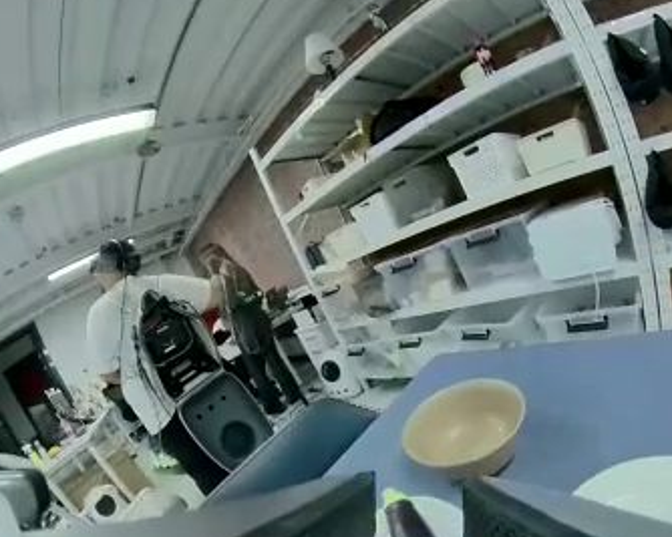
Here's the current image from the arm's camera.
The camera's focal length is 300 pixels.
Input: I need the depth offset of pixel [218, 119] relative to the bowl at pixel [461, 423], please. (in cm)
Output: 278 cm
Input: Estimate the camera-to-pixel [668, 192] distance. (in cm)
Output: 61 cm
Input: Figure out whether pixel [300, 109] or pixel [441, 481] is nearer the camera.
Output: pixel [441, 481]
